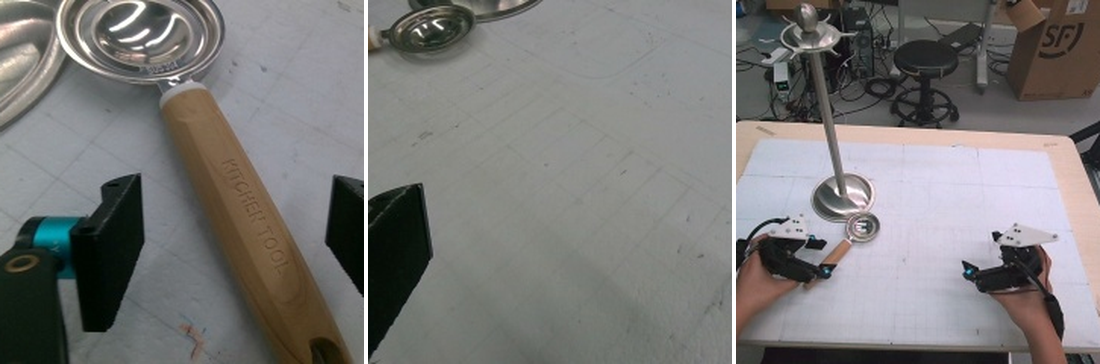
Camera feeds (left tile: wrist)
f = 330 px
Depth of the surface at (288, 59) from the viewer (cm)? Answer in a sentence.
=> That's 15.8 centimetres.
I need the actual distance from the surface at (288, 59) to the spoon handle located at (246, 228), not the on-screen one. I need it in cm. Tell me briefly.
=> Straight line: 10.0 centimetres.
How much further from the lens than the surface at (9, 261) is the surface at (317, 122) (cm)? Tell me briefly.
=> Just about 7.7 centimetres.
